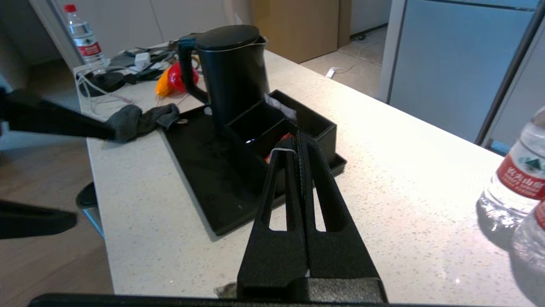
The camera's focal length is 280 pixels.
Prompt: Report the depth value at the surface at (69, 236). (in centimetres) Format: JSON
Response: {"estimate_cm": 148.6}

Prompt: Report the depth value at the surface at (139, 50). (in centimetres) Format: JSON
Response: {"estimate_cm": 103.9}

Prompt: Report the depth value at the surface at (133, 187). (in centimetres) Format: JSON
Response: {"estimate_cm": 49.7}

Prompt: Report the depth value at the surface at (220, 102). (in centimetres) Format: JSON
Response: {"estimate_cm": 53.0}

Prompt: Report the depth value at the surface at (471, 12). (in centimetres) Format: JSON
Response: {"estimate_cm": 116.1}

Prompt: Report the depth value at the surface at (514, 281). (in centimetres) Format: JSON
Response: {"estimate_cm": 29.7}

